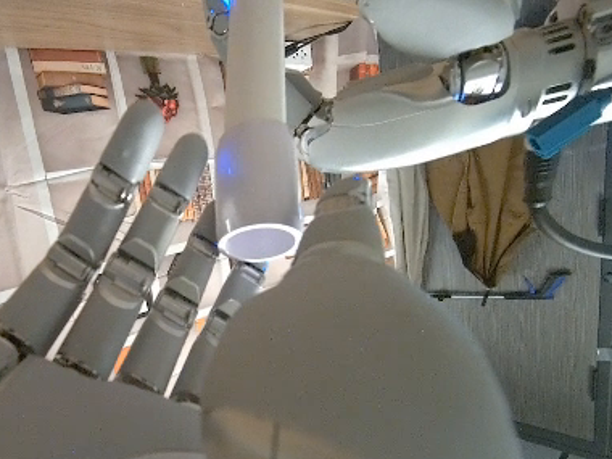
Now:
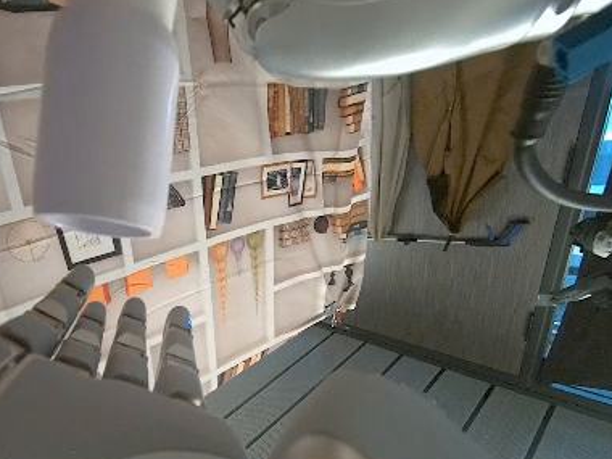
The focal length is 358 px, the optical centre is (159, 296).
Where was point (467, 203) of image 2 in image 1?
[500, 257]
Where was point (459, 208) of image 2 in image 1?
[492, 263]
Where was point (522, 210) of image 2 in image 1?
[560, 261]
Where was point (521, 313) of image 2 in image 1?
[581, 370]
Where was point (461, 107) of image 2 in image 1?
[477, 167]
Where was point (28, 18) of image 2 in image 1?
[75, 117]
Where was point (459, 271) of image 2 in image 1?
[503, 326]
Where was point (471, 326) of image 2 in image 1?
[526, 385]
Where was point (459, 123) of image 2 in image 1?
[478, 181]
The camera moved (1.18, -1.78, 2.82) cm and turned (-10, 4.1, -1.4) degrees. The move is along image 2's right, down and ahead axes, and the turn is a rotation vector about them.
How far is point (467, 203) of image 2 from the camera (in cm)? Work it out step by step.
Same point in image 1: (500, 257)
Lens distortion: small, but non-square pixels can throw off triangulation
Depth ≈ 150.8 cm
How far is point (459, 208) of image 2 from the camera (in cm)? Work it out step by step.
Same point in image 1: (492, 263)
Lens distortion: small, but non-square pixels can throw off triangulation
Depth ≈ 153.5 cm
